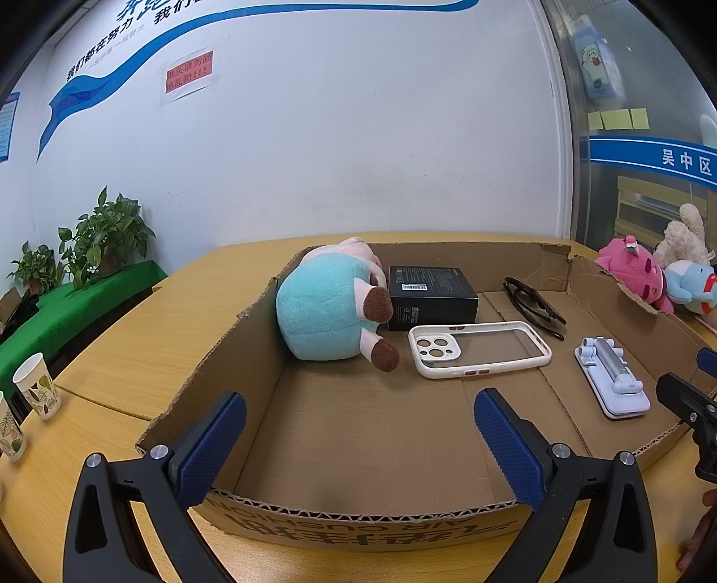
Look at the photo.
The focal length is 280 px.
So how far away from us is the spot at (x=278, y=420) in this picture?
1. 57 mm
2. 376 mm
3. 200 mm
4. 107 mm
3. 200 mm
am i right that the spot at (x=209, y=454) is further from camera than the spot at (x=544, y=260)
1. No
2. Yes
1. No
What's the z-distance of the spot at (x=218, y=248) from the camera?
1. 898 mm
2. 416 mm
1. 898 mm
